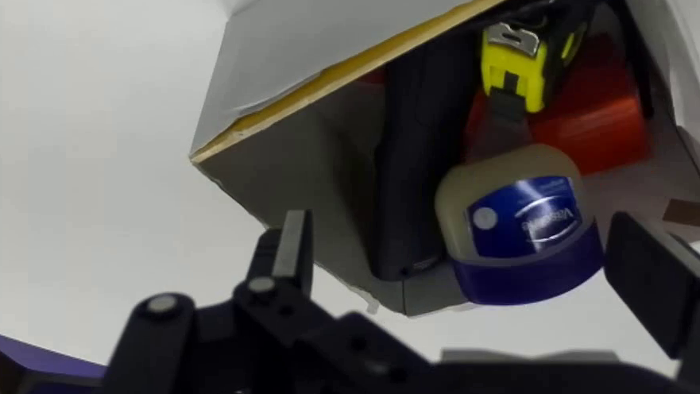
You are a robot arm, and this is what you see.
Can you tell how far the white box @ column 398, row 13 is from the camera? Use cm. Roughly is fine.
18
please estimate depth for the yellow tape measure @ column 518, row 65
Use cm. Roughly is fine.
20
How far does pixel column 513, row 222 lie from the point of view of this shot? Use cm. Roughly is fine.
24
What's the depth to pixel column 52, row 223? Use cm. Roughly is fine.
43
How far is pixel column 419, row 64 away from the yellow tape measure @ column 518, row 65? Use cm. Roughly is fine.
4
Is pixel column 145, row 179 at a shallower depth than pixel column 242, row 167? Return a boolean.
False
